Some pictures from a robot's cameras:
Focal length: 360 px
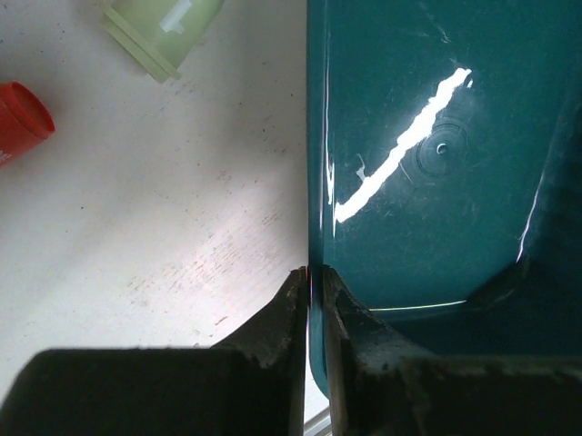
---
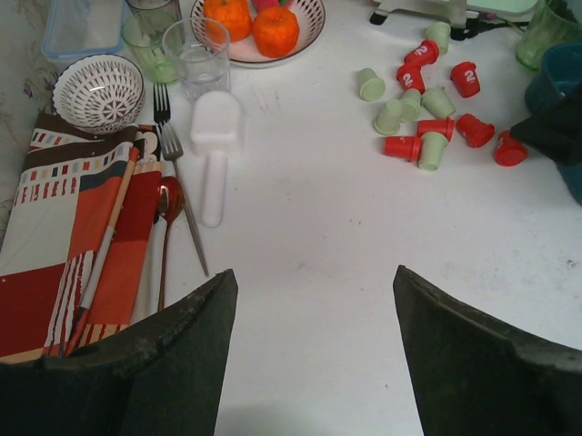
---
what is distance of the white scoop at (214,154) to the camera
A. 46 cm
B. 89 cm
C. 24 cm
A
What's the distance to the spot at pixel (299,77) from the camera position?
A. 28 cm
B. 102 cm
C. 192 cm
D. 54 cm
D
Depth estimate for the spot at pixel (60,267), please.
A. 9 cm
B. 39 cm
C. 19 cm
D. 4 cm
B
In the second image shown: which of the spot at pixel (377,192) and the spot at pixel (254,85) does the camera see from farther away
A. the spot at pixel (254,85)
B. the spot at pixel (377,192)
A
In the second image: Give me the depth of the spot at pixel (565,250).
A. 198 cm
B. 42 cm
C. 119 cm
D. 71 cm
B
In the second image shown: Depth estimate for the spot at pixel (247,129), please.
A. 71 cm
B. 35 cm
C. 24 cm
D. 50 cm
D
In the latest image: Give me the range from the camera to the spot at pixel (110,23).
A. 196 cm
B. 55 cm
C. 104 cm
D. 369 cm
B
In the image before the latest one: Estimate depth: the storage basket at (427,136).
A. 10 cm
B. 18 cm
B
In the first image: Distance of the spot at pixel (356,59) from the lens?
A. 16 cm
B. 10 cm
A
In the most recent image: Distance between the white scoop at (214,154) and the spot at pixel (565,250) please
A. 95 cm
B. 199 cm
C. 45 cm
C
